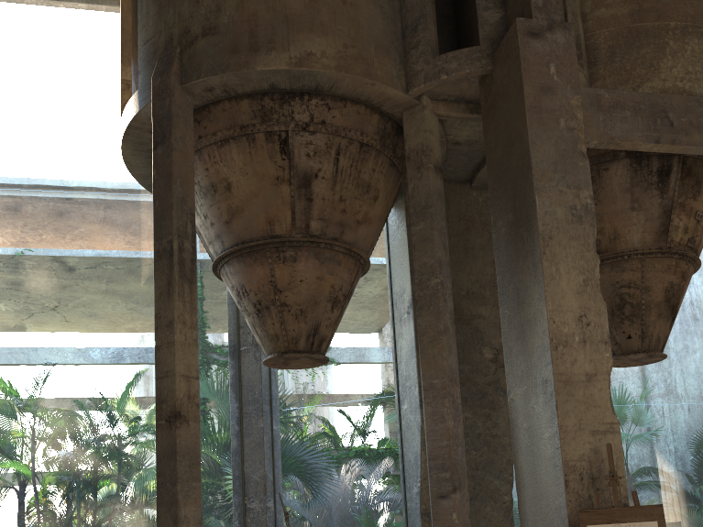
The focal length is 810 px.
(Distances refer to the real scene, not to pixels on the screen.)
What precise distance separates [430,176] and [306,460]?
3464 cm

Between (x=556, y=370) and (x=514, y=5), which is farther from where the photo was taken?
(x=514, y=5)

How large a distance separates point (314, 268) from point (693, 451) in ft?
162

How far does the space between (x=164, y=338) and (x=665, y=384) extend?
51.2 metres

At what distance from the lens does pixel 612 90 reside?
9.67 m

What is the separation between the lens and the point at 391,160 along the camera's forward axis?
401 inches

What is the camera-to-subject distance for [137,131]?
1002cm

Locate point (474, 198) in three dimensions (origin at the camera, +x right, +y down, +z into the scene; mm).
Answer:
(1773, -917, 11896)

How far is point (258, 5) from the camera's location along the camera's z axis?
923cm

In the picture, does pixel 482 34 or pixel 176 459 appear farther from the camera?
pixel 482 34

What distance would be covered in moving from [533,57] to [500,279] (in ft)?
7.31

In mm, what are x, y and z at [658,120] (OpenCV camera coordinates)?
(3566, -1633, 9673)

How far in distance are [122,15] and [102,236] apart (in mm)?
40749

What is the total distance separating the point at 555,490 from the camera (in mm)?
7128

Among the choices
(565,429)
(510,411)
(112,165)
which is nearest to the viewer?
(565,429)

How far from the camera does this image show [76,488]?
128 ft

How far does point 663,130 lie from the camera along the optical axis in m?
9.63

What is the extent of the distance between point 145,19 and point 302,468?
113 feet

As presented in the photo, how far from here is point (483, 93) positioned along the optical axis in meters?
9.42

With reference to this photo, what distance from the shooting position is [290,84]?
927 cm

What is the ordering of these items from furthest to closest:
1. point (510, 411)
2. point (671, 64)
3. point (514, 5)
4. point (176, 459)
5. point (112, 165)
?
1. point (112, 165)
2. point (671, 64)
3. point (514, 5)
4. point (510, 411)
5. point (176, 459)

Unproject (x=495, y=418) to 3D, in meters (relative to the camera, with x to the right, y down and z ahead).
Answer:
(1.97, 2.10, 10.78)
